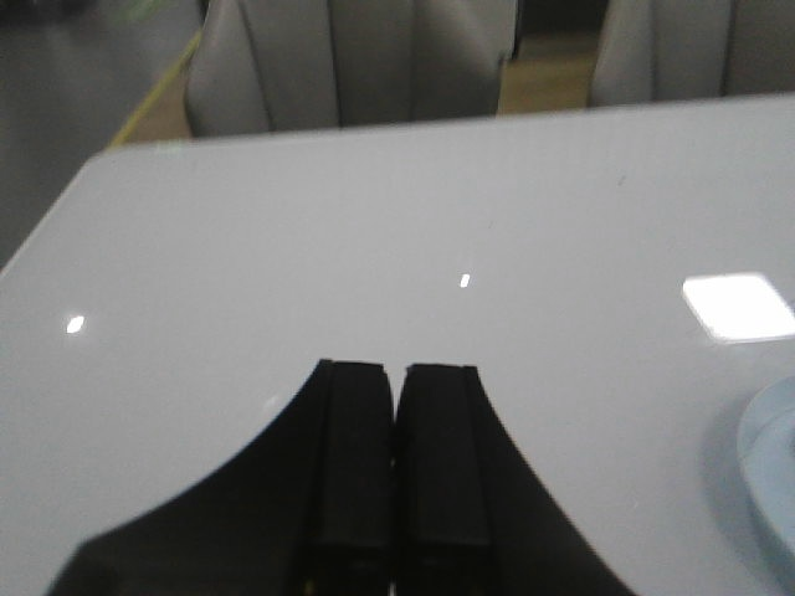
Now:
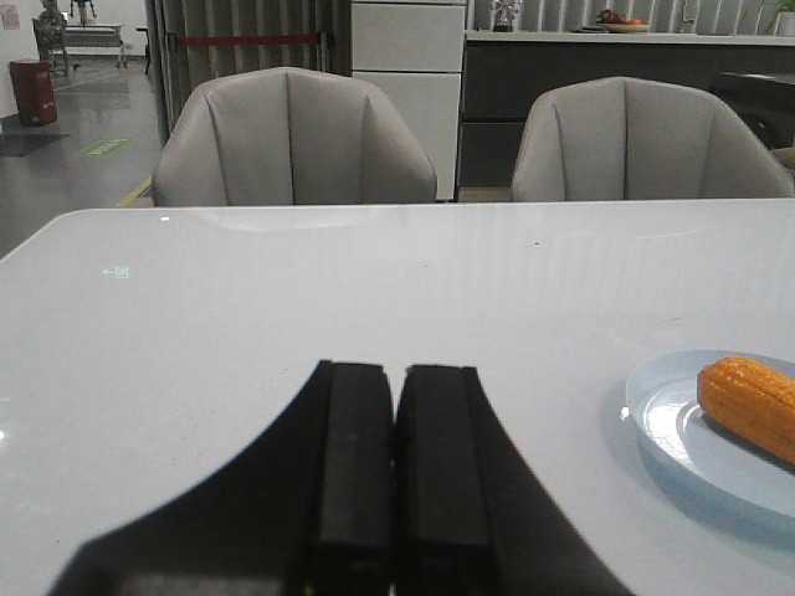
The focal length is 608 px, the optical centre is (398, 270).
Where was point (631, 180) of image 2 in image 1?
[733, 66]
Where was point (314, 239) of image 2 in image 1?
[362, 179]
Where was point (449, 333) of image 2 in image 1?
[518, 327]
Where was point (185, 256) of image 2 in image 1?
[223, 210]
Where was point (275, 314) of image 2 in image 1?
[322, 299]
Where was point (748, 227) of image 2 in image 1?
out of view
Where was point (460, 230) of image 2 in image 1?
[528, 160]
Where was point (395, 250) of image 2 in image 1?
[454, 194]
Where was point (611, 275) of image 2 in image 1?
[712, 229]
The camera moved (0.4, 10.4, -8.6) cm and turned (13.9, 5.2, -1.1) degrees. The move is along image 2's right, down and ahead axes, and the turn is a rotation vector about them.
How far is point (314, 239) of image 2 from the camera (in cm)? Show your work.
Match in image 1: (362, 179)
Lens distortion: small
With the camera's turn undone = (362, 179) rotated by (-13.9, -5.2, 1.1) degrees = (307, 326)
Disparity in y = 326 - 239 = 87 px
Pixels from centre = 326 - 270 = 56 px
Depth = (focal length * move down - pixels from centre * move ahead) / disparity = (608 * 10.4 - 56 * (-8.6)) / 87 = (6323.2 - (-481.6)) / 87 = 6804.8 / 87 = 78.2 cm
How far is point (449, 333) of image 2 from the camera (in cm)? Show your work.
Match in image 1: (518, 327)
Lens distortion: small
With the camera's turn undone = (518, 327) rotated by (-13.9, -5.2, 1.1) degrees = (464, 482)
Disparity in y = 482 - 333 = 149 px
Pixels from centre = 482 - 270 = 212 px
Depth = (focal length * move down - pixels from centre * move ahead) / disparity = (608 * 10.4 - 212 * (-8.6)) / 149 = (6323.2 - (-1823.2)) / 149 = 8146.4 / 149 = 54.7 cm
